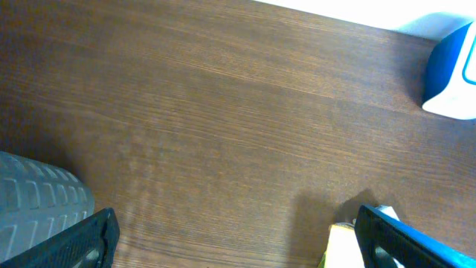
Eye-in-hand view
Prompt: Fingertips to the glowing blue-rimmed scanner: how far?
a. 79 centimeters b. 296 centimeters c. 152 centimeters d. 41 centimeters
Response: d.

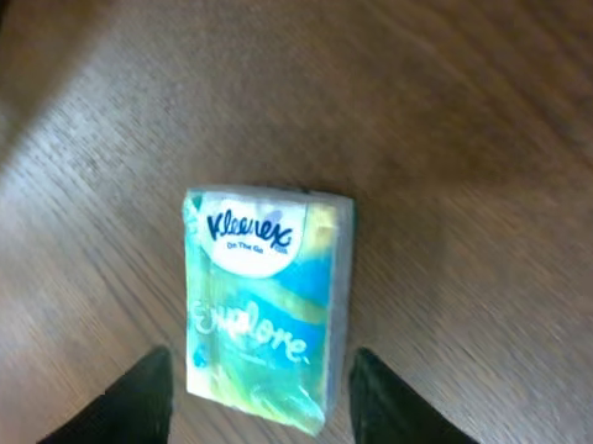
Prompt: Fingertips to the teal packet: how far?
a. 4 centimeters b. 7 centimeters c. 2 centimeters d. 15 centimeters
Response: a.

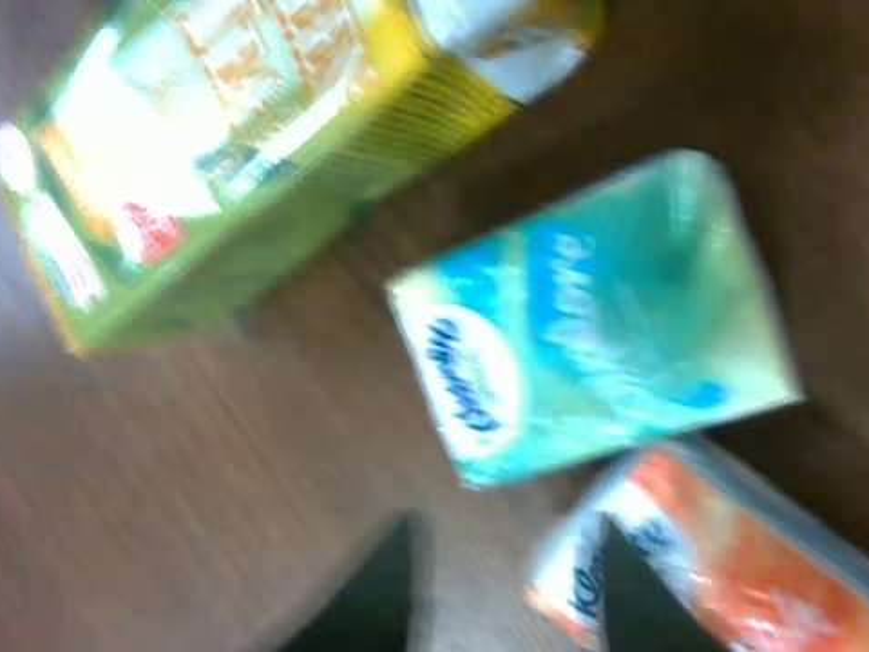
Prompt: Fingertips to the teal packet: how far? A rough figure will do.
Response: 5 centimeters

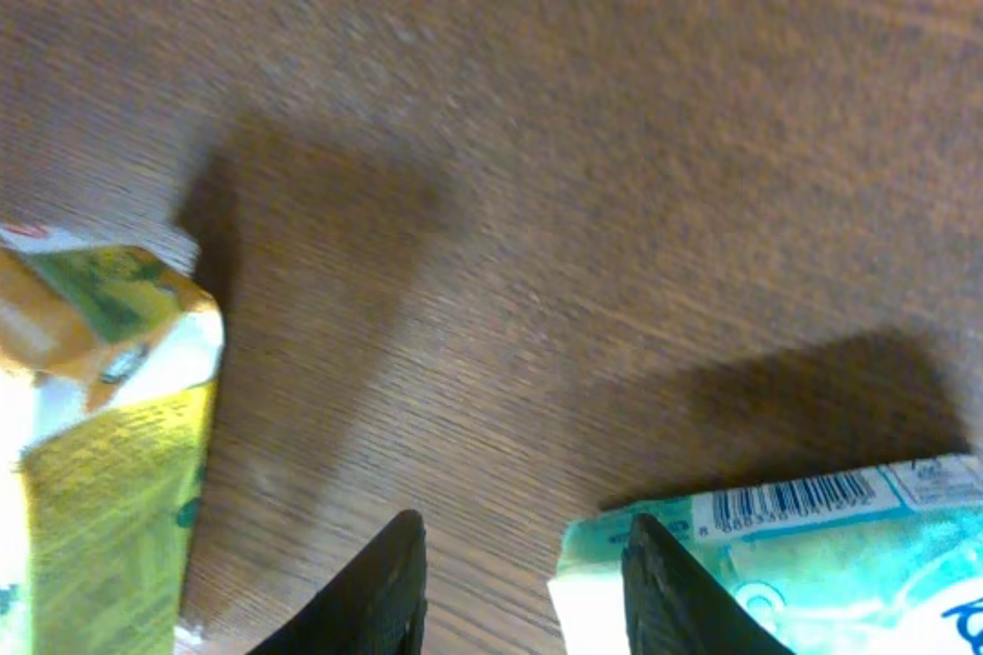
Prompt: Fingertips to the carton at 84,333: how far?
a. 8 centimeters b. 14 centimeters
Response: a.

